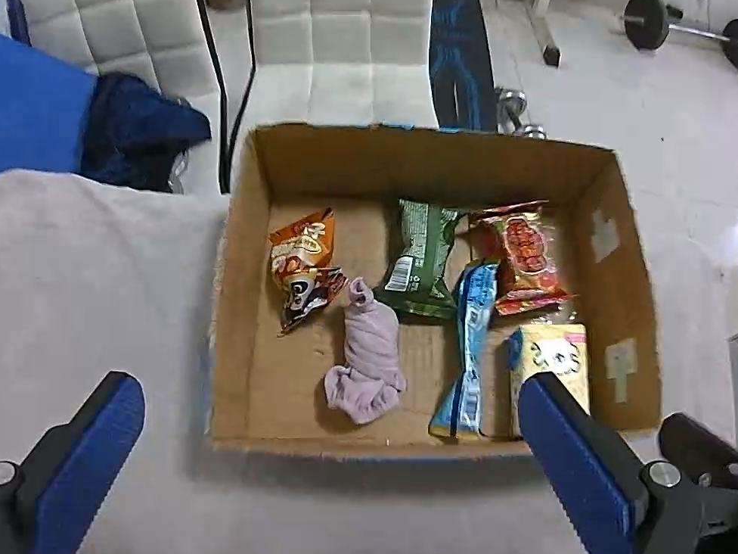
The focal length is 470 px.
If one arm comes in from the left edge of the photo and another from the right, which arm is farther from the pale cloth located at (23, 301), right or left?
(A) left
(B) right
B
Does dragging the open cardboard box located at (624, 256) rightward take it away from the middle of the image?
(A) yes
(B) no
A
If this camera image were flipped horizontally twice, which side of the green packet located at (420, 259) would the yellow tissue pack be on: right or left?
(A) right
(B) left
A
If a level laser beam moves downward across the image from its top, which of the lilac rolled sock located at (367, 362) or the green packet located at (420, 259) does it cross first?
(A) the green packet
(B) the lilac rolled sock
A
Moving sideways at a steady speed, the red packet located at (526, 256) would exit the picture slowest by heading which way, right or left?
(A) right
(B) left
B
